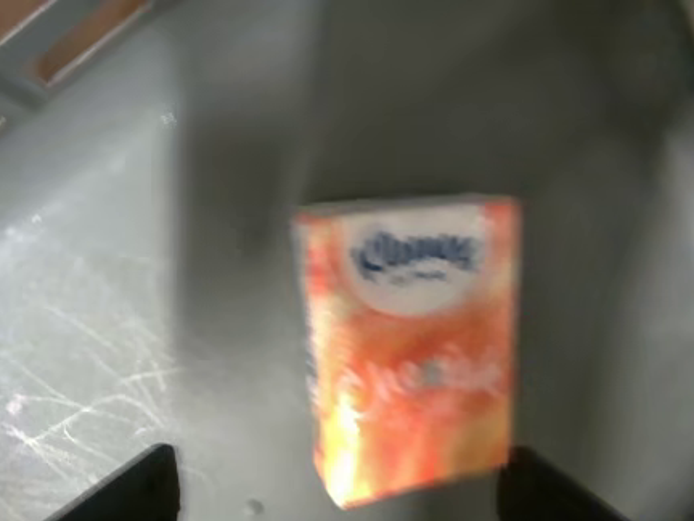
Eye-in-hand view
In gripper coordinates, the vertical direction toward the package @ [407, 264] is up.
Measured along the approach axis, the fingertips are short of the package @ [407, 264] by 1.5 in.
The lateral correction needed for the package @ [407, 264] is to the right.
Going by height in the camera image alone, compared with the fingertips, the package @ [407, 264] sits higher.
